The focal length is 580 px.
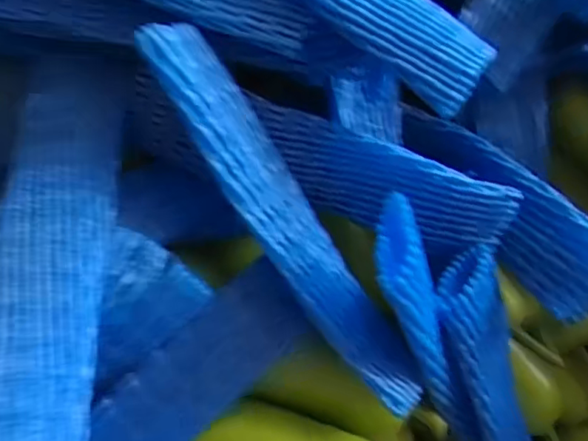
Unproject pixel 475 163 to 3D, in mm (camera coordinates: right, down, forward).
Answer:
(119, -38, 379)

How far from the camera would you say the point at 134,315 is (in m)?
0.291

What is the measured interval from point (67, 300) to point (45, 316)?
0.038 ft

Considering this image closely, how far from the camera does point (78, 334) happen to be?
0.262 m

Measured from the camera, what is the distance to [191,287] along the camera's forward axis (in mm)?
293

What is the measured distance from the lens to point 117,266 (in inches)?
11.28

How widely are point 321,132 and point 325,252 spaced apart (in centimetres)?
7.2

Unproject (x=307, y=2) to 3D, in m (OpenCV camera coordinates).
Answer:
(0.007, -0.118, 0.313)

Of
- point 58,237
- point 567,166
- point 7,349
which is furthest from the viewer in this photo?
point 567,166

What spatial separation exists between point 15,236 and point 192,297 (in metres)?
0.090

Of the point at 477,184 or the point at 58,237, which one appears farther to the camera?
the point at 477,184

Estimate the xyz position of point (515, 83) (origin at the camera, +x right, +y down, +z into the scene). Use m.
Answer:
(0.152, -0.094, 0.398)

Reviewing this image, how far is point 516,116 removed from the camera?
0.403m

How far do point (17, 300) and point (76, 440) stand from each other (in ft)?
0.234

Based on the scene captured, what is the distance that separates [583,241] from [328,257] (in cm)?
14.7

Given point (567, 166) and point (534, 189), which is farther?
point (567, 166)

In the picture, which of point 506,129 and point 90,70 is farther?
point 506,129

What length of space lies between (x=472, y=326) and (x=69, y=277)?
0.712 ft

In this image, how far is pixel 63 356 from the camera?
25.5 cm

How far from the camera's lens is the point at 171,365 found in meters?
0.310

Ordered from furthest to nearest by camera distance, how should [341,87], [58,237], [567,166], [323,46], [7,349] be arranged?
[567,166], [341,87], [323,46], [58,237], [7,349]

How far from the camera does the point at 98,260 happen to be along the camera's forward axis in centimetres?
28.3

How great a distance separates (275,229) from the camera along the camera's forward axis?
306mm
